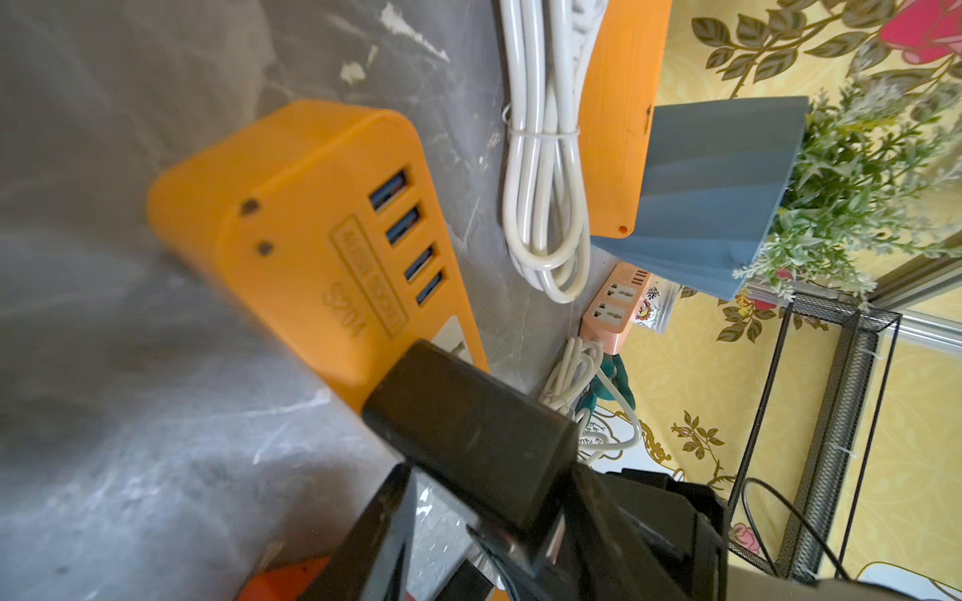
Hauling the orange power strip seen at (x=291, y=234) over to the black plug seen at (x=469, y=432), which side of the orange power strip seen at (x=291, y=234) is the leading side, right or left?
right
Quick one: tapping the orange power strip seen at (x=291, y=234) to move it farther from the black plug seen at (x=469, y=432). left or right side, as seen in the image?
right
